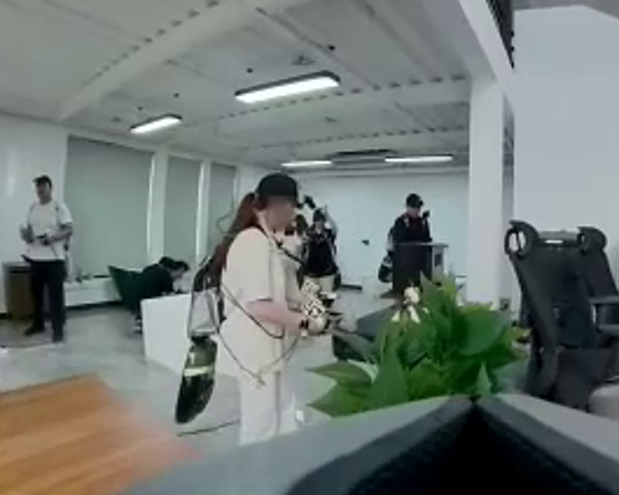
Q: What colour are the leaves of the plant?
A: The leaves of the plant are green.
Q: Where along the depth axis is pixel 386,150, counting from the camera?
A: 5.5 m.
Q: Please report the distance between the lens and the plant at 430,351.
A: 0.4 m.
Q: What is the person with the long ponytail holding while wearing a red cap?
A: The cap on the person with the long ponytail is black, not red.
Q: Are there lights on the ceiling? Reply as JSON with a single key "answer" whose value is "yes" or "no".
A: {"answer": "yes"}
